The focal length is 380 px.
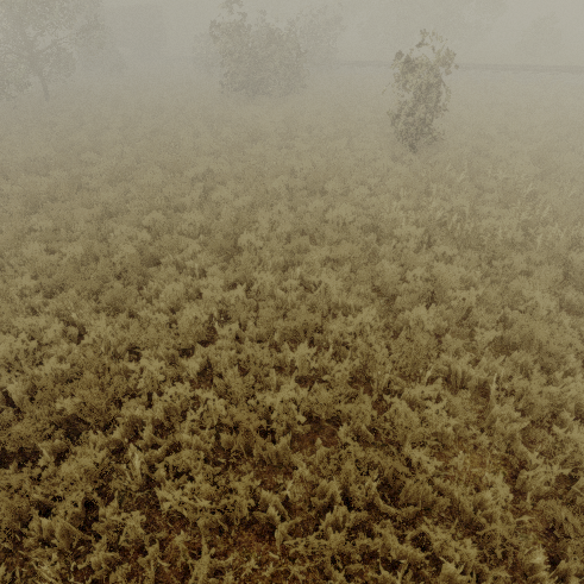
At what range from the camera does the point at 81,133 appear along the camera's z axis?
57.2 ft

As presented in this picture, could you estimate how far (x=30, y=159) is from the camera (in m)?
15.0

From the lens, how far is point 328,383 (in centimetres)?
559

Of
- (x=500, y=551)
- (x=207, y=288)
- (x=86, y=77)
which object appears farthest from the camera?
(x=86, y=77)

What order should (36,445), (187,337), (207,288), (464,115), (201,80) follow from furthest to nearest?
(201,80)
(464,115)
(207,288)
(187,337)
(36,445)

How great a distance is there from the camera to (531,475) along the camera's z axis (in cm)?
429

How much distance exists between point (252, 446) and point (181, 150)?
1333 centimetres

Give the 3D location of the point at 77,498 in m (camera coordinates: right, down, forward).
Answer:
(-2.41, 2.33, 4.00)

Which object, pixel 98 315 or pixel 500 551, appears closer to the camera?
pixel 500 551

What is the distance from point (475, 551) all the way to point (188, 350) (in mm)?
4662

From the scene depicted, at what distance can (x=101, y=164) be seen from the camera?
530 inches

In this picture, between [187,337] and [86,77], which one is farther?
[86,77]

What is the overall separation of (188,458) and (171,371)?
161cm

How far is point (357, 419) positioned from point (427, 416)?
2.97 ft

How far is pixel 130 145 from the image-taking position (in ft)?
53.4

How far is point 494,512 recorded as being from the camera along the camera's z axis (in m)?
3.94

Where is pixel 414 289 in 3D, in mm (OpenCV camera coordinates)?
(2256, -21, 7280)

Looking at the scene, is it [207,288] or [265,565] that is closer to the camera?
[265,565]

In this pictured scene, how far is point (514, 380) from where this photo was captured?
5.05 meters

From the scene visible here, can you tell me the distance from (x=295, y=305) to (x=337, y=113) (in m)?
13.6
